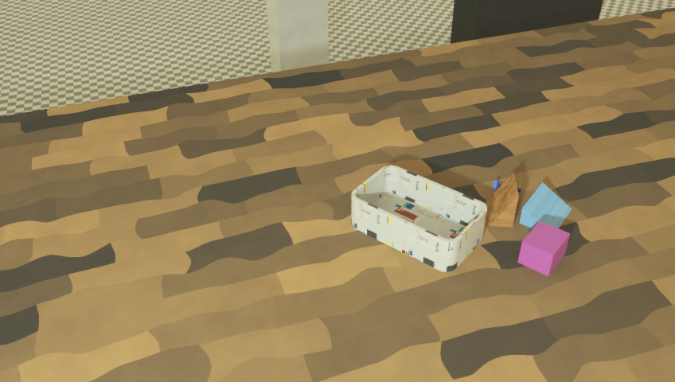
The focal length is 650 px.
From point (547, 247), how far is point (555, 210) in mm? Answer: 114 mm
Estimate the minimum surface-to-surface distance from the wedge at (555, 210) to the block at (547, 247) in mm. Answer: 23 mm
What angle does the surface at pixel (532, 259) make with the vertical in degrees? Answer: 0 degrees
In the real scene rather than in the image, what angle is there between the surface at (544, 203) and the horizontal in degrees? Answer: 29 degrees
